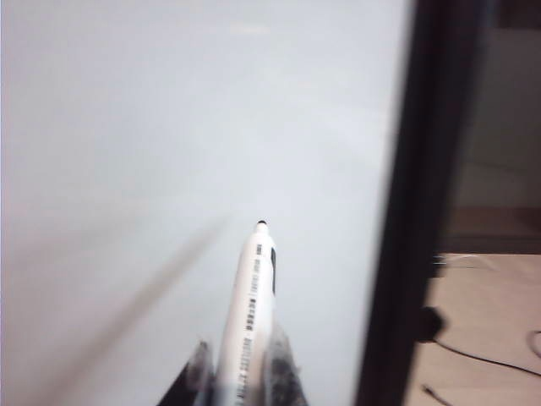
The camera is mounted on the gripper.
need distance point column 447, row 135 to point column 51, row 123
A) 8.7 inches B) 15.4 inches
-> A)
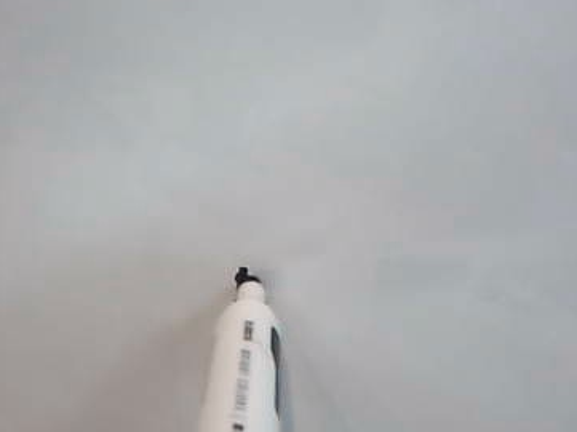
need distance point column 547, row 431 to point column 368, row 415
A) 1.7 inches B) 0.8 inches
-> A)
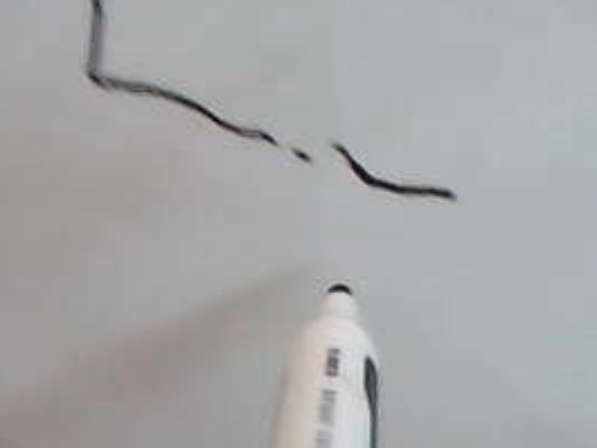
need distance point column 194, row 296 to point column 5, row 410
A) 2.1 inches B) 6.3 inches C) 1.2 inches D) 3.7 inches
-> D)
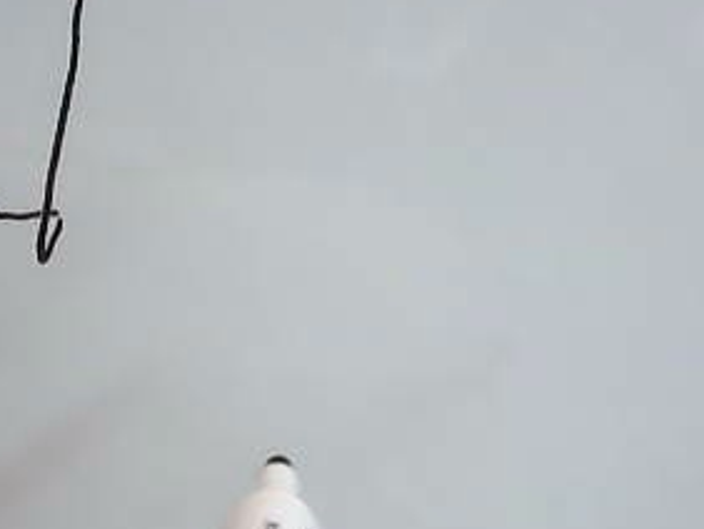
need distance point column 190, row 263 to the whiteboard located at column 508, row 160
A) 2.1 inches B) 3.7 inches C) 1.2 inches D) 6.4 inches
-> B)
